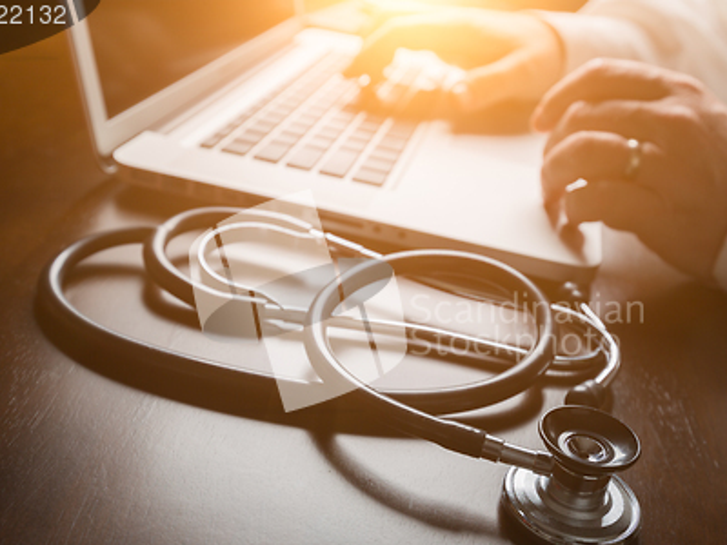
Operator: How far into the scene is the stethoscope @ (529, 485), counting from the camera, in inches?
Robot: Approx. 9 in.
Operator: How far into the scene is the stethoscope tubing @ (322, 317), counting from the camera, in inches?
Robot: Approx. 11 in.
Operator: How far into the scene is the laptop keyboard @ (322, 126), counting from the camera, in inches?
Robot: Approx. 17 in.
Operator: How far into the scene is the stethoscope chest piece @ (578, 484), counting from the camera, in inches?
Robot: Approx. 9 in.
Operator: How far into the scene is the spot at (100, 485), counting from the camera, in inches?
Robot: Approx. 9 in.
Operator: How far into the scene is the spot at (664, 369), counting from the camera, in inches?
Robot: Approx. 12 in.
